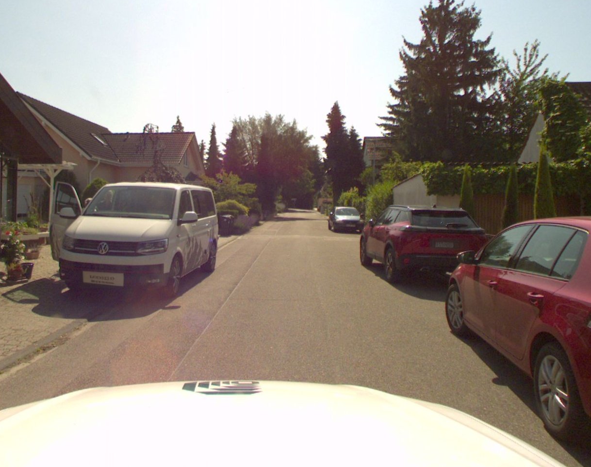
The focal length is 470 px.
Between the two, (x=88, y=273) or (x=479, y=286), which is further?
(x=88, y=273)

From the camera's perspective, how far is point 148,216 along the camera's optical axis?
733 centimetres

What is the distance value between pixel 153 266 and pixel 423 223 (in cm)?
512

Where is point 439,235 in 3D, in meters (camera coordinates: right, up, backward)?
(2.54, -0.01, -9.27)

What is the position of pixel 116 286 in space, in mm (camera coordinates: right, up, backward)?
(-3104, -912, -7737)

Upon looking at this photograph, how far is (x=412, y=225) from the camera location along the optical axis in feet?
30.7

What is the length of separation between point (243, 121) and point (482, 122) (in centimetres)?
2389

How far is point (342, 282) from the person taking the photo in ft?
29.9

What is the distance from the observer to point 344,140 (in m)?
54.0

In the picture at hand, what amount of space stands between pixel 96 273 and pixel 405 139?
38.4 m

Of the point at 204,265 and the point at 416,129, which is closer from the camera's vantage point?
the point at 204,265

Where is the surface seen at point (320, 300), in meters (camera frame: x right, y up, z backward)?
(0.30, -0.98, -7.26)

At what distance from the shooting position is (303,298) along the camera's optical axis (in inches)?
286

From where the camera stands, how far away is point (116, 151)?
101ft

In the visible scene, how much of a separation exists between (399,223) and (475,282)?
14.8ft

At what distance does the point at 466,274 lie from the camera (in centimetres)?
566

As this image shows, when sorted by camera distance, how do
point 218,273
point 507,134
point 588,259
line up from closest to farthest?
point 588,259
point 218,273
point 507,134

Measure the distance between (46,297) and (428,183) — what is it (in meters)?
11.2

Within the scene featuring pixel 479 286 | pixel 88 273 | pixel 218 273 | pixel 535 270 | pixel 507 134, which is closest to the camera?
pixel 535 270

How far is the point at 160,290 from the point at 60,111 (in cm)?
2748

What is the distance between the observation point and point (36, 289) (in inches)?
278

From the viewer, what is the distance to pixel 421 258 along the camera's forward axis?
9.21m

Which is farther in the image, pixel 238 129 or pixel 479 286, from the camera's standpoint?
pixel 238 129
